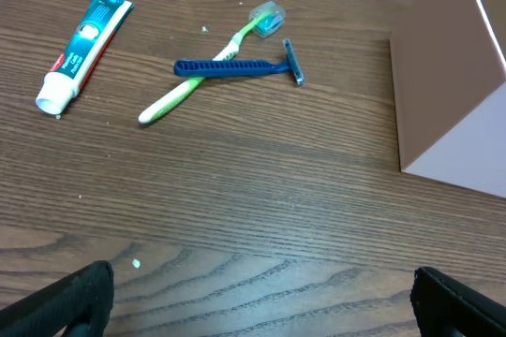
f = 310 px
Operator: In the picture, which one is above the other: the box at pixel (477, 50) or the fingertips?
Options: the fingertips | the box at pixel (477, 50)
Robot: the box at pixel (477, 50)
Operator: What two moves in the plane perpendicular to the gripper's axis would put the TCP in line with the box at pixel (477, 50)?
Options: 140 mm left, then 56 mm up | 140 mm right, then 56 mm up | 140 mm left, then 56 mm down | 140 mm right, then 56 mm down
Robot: 140 mm right, then 56 mm up
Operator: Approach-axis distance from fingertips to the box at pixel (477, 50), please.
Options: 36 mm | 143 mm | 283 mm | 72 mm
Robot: 143 mm
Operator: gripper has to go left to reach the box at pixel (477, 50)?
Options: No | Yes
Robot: No
